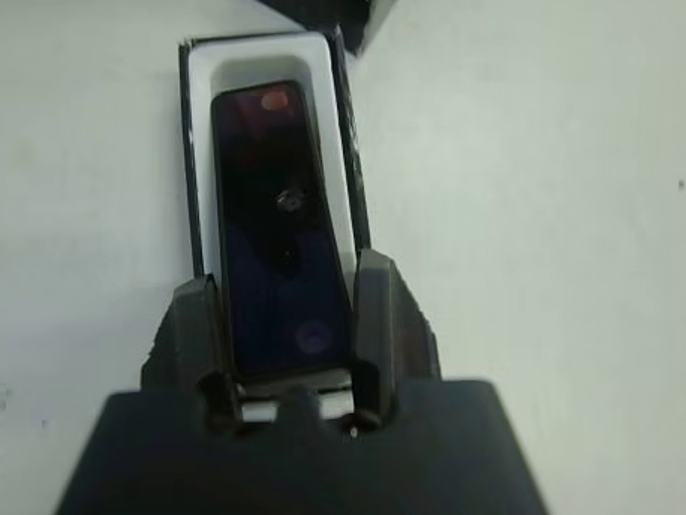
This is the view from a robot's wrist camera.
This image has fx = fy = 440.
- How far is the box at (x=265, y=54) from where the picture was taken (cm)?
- 13.7cm
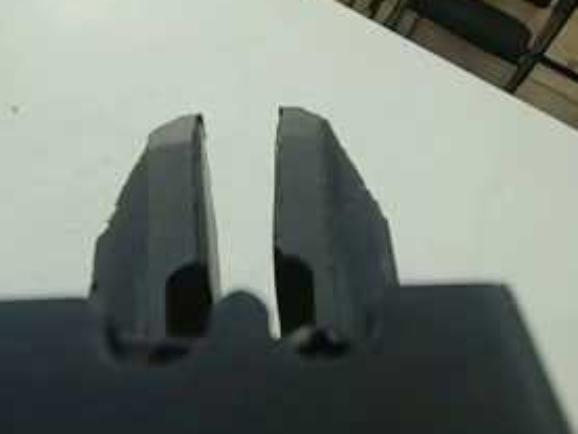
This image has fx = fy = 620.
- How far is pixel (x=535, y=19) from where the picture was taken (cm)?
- 262.8cm
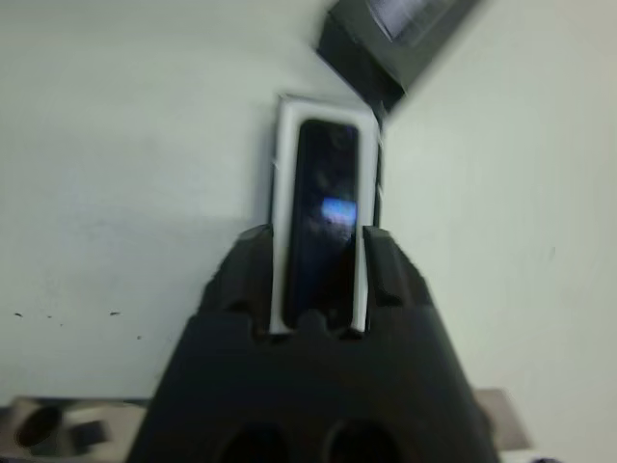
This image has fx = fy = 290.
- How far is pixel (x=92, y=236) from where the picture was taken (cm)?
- 12.2cm
